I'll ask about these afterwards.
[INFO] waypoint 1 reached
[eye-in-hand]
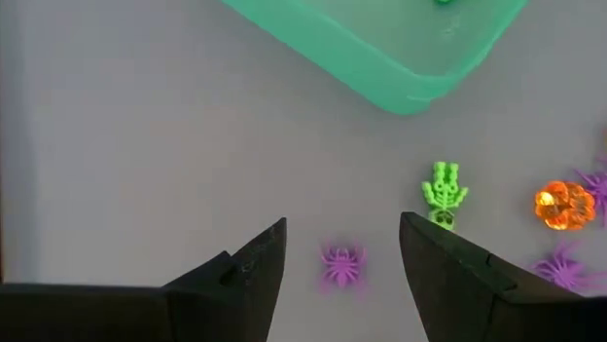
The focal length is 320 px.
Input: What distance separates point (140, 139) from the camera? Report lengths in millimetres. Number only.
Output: 196
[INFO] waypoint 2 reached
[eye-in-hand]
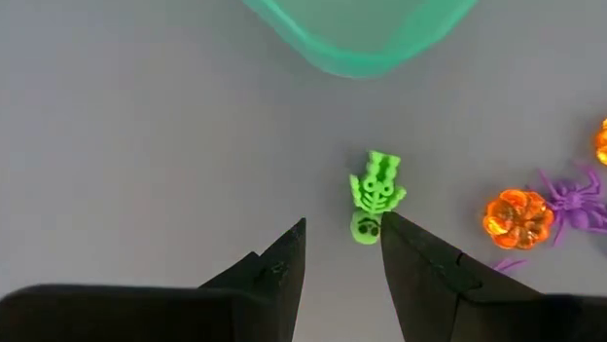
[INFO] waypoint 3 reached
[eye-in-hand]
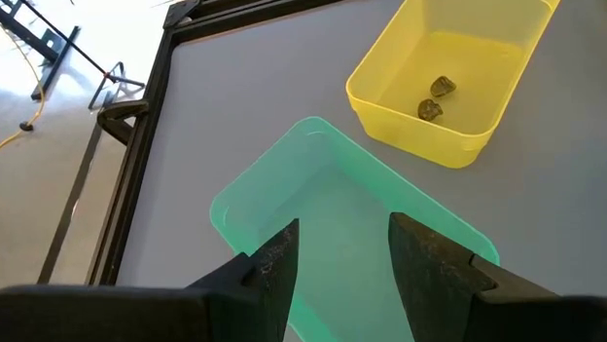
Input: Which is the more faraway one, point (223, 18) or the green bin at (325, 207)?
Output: point (223, 18)
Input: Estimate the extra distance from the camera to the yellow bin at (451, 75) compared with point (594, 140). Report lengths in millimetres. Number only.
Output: 71
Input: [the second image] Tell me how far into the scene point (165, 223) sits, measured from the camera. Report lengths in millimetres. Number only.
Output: 131
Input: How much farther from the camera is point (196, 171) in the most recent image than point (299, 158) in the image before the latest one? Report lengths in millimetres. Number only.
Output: 245
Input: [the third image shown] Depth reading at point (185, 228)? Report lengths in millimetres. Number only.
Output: 338
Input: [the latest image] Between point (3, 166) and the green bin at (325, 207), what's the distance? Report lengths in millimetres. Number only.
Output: 2460
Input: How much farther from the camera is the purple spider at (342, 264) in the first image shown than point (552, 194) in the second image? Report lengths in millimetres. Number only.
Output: 44
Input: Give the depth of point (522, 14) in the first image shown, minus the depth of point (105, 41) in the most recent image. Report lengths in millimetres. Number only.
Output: -2140
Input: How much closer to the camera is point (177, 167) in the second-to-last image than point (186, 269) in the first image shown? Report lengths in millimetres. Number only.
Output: 51
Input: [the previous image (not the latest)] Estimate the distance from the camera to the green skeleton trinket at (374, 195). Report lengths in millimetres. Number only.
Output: 115
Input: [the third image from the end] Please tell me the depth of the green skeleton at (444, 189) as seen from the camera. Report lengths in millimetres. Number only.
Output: 154
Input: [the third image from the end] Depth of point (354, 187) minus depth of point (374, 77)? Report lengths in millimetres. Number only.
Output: 33
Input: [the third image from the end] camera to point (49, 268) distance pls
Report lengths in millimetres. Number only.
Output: 193
